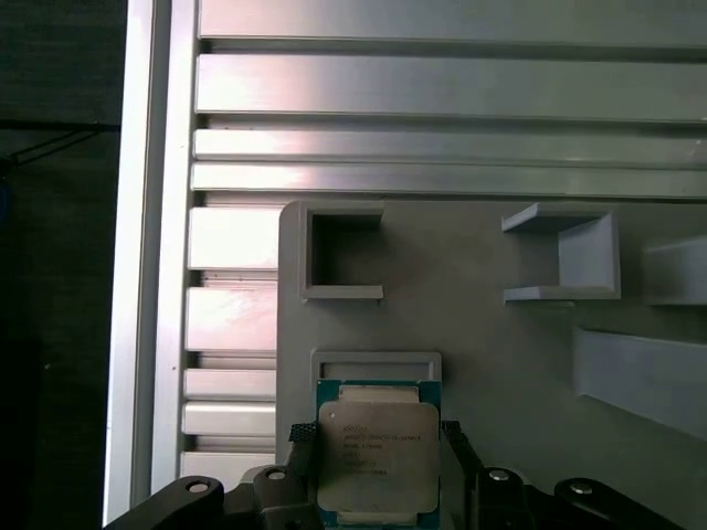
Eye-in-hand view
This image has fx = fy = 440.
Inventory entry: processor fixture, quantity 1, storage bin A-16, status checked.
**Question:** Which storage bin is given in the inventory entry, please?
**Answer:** A-16

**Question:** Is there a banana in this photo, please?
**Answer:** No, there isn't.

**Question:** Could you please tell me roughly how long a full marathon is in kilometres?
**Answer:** About 42.2 kilometres.

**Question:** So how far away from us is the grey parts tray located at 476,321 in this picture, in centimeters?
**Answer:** Looks like 20.8 centimeters.

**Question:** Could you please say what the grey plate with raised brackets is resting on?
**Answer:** A slatted metal surface.

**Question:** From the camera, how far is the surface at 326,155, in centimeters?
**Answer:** 22.1 centimeters from the camera.

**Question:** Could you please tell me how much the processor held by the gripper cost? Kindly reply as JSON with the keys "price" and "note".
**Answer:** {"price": null, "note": "The price can't be told from the photo."}

